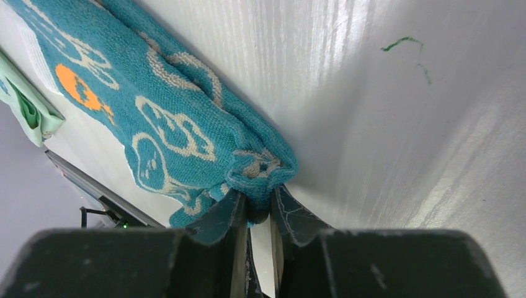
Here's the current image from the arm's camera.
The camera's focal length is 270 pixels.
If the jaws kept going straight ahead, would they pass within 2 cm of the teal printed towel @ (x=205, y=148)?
No.
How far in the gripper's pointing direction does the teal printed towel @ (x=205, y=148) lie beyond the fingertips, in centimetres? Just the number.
1.0
